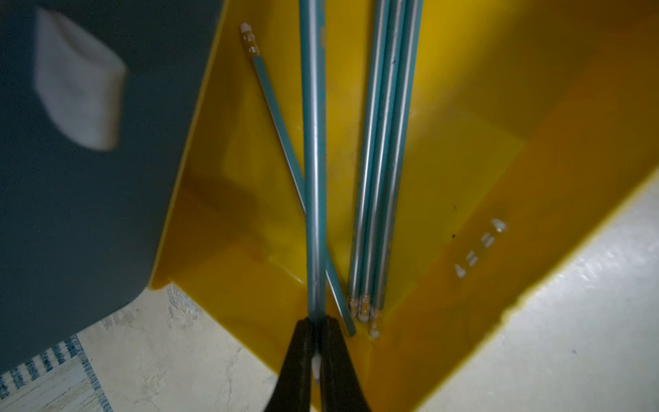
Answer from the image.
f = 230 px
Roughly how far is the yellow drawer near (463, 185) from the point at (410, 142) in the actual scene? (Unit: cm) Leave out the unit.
3.3
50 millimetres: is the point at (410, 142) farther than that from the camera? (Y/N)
Y.
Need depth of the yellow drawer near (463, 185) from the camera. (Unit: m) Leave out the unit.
0.115
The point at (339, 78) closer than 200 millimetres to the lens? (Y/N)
Y.
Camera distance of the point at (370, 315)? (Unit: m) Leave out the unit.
0.143
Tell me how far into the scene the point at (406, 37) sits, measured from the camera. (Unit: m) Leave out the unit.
0.104
